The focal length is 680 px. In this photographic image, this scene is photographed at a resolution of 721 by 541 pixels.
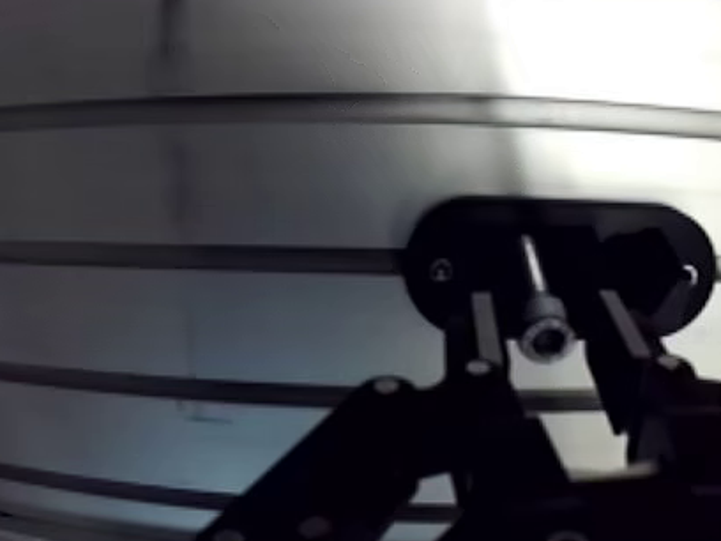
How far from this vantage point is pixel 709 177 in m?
0.205

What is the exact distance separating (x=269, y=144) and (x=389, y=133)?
0.127 feet

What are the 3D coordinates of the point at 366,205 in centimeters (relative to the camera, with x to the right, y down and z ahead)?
(0.2, -2.1, 21.8)

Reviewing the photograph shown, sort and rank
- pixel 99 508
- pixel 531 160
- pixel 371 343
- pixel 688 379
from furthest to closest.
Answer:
1. pixel 99 508
2. pixel 371 343
3. pixel 531 160
4. pixel 688 379

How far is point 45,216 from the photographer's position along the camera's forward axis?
22.8 cm

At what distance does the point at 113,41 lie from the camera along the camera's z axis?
0.209 metres

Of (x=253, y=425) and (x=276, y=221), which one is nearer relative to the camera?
(x=276, y=221)

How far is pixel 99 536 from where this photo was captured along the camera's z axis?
0.864 feet

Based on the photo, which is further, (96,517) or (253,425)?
(96,517)

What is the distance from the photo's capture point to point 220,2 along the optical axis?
0.666 feet

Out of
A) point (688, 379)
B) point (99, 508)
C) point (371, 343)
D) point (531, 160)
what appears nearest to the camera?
point (688, 379)

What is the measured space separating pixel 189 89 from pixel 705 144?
0.563ft

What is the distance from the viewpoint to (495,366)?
5.41 inches

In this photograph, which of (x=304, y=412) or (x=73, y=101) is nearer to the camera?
(x=73, y=101)

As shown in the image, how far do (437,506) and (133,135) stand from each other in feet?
0.574

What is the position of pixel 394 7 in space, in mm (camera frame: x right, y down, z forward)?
(10, -81, 199)

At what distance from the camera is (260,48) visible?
206 millimetres

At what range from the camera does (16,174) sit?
0.738 ft

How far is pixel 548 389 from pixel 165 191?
0.494 feet

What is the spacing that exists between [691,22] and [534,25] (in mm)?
54

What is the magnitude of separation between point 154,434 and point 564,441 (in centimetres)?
15.5

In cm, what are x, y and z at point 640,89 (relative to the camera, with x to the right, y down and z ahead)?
(8.9, -5.8, 19.9)

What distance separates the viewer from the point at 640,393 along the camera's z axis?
131 millimetres
